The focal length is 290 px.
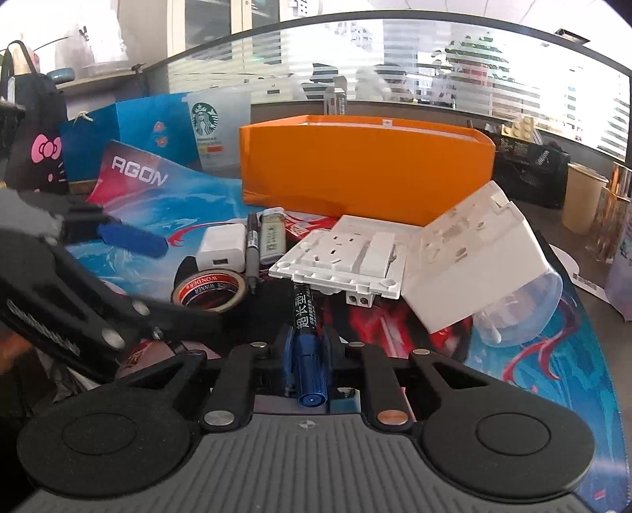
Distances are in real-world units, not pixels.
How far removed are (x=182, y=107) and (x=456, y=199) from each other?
0.654 metres

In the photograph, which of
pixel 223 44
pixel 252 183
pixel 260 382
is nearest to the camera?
pixel 260 382

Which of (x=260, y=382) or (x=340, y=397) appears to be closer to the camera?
(x=260, y=382)

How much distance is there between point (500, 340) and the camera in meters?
0.150

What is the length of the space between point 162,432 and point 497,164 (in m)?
0.547

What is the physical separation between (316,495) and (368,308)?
0.161 meters

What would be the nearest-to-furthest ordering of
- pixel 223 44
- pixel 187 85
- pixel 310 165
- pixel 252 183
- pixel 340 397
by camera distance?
pixel 340 397 < pixel 310 165 < pixel 252 183 < pixel 223 44 < pixel 187 85

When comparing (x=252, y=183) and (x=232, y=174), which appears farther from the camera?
(x=232, y=174)

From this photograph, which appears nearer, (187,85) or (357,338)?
(357,338)

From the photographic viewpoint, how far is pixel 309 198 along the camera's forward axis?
1.065ft

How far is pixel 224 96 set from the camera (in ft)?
1.639

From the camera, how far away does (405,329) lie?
0.568 ft

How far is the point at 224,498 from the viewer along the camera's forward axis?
34 millimetres

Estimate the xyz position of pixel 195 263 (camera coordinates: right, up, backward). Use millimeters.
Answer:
(-98, -2, -252)

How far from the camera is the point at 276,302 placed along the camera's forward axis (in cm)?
19.1

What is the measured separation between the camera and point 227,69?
679 millimetres

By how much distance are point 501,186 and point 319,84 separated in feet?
1.488

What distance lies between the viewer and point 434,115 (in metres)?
0.503

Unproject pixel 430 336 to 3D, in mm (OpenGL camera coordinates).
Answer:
(78, -46, -167)

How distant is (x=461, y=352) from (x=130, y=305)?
17.4 centimetres

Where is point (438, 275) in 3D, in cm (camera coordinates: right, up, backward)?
(7.3, -0.8, -15.1)

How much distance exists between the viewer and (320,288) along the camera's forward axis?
0.185 meters

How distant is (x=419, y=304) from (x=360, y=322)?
0.040m
